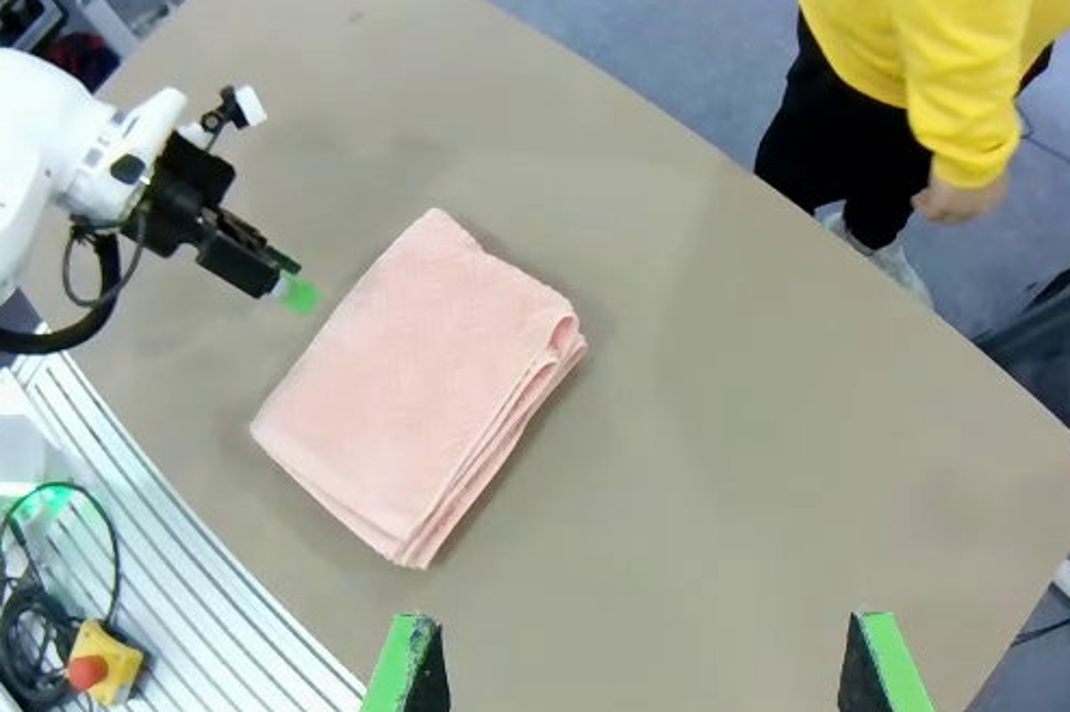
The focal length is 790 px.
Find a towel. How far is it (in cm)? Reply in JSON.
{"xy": [409, 400], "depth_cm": 64.1}
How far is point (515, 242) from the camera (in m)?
0.724
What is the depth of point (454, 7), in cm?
78.0
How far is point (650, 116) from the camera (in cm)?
74.7
